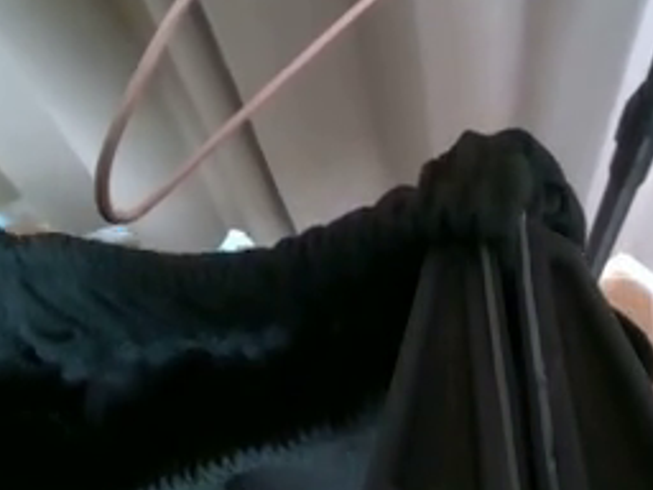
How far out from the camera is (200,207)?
128.2 cm

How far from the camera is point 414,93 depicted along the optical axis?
33.79 inches

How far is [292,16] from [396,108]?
0.543ft

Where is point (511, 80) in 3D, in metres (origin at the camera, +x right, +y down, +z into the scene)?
(0.205, -0.182, 0.907)

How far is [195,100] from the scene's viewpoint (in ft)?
2.957

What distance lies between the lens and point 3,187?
4.653ft

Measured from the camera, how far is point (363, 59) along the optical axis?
88.1 cm

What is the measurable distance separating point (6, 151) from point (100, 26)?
34.4cm

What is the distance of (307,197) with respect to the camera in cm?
109.8

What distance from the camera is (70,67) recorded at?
3.136ft

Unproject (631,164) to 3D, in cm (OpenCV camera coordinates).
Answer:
(20.4, -5.4, 53.7)

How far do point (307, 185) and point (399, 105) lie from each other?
207 mm

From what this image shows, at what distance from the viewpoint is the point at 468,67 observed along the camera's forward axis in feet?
2.767

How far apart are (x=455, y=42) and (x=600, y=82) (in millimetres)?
147

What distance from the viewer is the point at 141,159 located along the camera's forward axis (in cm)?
113.7

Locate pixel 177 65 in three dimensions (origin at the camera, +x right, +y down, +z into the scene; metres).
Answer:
(-0.143, -0.176, 0.853)
